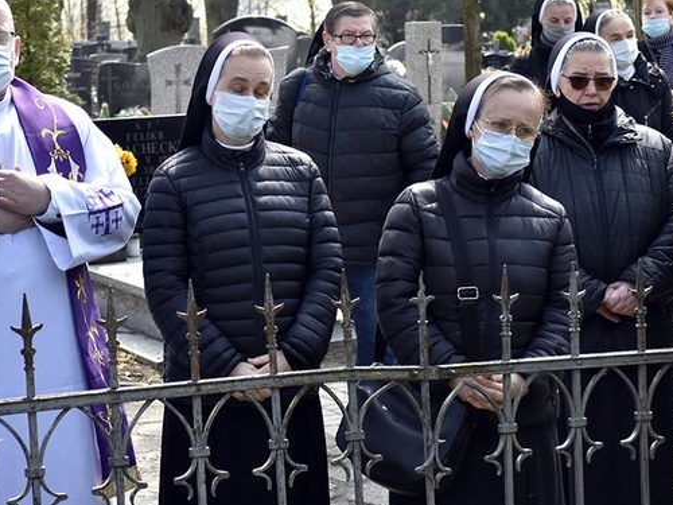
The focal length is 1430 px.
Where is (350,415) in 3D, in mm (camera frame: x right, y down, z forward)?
(33, 377, 3322)

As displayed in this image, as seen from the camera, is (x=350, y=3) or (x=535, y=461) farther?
(x=350, y=3)

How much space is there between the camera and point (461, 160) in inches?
165

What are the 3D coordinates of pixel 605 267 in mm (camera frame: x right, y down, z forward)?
(915, 50, 4906)

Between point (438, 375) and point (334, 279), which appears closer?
point (438, 375)

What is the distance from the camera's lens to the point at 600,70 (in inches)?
197

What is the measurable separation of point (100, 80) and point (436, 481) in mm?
18498

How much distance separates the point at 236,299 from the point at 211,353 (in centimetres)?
19

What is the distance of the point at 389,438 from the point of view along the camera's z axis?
3.79 metres

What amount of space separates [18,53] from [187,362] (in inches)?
44.0

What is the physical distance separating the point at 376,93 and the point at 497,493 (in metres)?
2.65

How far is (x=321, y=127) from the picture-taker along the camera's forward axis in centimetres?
623

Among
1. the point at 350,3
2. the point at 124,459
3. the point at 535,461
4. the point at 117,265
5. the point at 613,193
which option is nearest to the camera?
the point at 124,459

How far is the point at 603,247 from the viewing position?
4.90 metres

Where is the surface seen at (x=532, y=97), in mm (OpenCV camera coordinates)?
(581, -459, 4253)

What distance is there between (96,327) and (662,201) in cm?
200

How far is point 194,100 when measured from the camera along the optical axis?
445 cm

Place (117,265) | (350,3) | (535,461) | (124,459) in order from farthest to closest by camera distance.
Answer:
(117,265)
(350,3)
(535,461)
(124,459)

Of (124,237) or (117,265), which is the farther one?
(117,265)

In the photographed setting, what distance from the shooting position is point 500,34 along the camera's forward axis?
37.1 metres

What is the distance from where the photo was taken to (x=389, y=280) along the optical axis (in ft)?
13.4

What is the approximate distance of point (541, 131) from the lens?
198 inches

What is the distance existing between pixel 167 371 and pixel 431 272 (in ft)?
3.00
